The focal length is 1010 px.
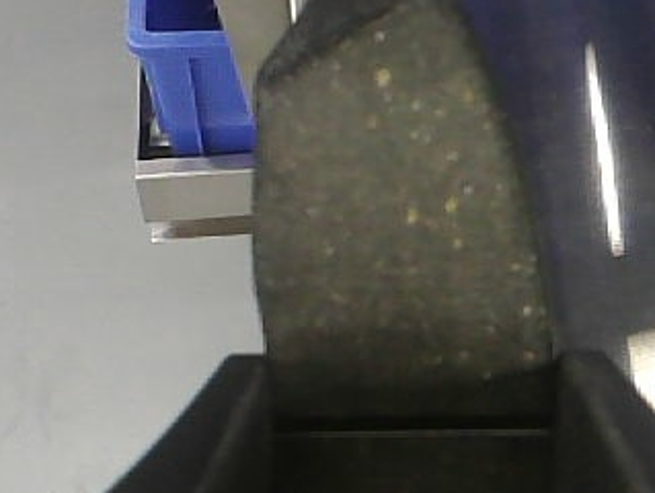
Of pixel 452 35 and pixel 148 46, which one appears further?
pixel 148 46

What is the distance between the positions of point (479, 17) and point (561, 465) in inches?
12.91

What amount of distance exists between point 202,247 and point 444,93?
49.57 inches

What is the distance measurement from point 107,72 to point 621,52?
1265mm

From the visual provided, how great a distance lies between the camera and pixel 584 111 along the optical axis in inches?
14.99

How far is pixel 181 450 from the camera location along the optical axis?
0.096 meters

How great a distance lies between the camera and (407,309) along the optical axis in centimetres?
11.3

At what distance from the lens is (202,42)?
32.92 inches

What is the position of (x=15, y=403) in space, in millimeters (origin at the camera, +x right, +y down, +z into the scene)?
(-372, 186, 1282)

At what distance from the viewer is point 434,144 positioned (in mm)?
113

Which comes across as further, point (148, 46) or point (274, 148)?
point (148, 46)

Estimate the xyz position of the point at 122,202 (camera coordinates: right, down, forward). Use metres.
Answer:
(-0.281, -0.062, 1.423)

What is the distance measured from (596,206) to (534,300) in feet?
0.840

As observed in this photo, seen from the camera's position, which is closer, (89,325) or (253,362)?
(253,362)

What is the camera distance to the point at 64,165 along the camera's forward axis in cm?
147.4

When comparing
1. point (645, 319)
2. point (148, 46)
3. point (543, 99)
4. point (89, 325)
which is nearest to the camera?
point (645, 319)

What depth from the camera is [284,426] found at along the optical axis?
0.116 m

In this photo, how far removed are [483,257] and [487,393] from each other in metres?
0.015

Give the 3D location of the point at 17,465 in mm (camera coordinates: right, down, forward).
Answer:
(-355, 250, 1237)

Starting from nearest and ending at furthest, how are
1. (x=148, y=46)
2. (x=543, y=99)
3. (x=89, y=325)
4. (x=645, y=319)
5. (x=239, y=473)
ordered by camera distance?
(x=239, y=473) → (x=645, y=319) → (x=543, y=99) → (x=148, y=46) → (x=89, y=325)

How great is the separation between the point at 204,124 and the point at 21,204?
23.62 inches

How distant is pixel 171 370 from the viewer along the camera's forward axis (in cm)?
127.1

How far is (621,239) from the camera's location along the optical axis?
34.9 cm
